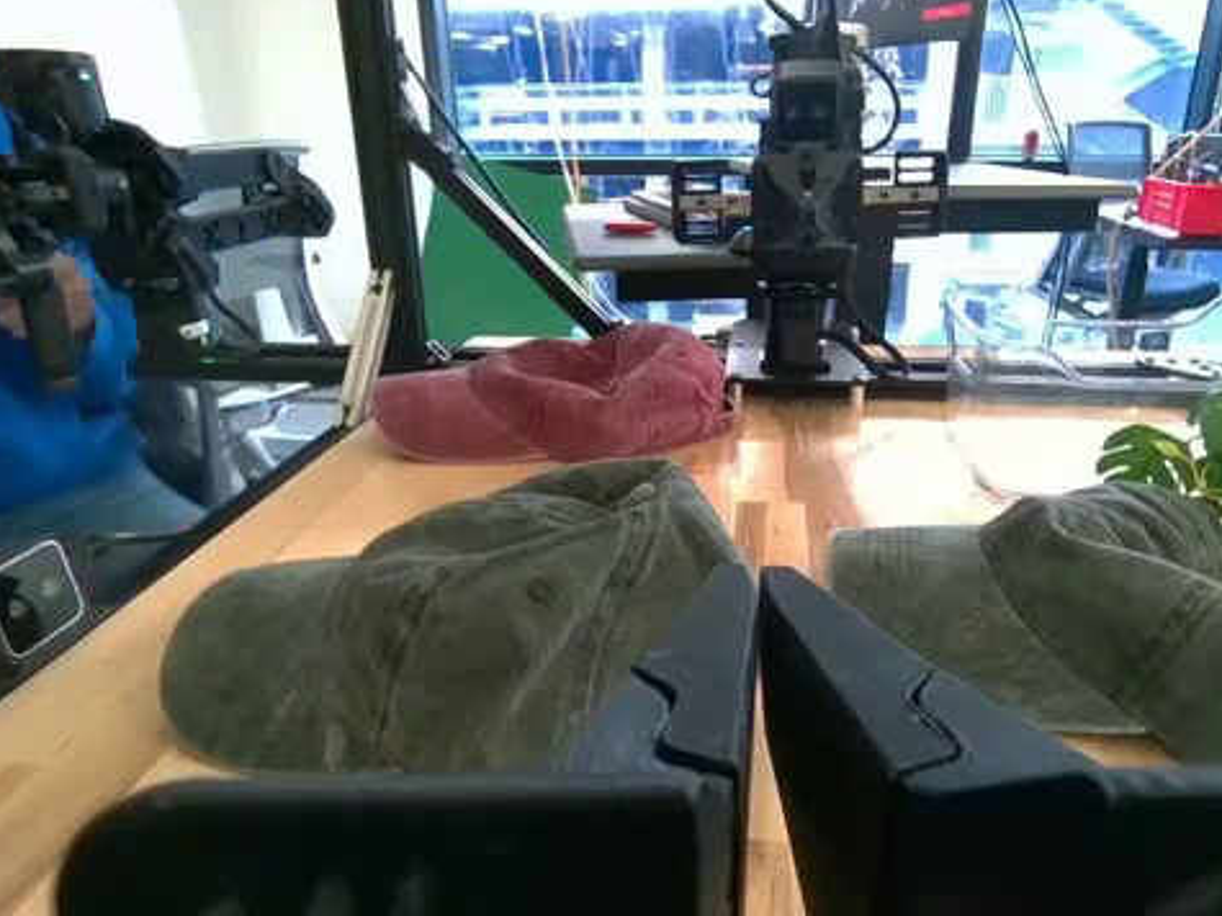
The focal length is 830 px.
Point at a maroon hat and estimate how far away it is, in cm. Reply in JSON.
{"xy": [611, 397], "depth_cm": 60.4}
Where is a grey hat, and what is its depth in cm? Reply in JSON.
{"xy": [1068, 605], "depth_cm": 36.1}
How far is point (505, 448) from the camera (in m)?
0.619
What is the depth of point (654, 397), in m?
0.615
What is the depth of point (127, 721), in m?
0.358
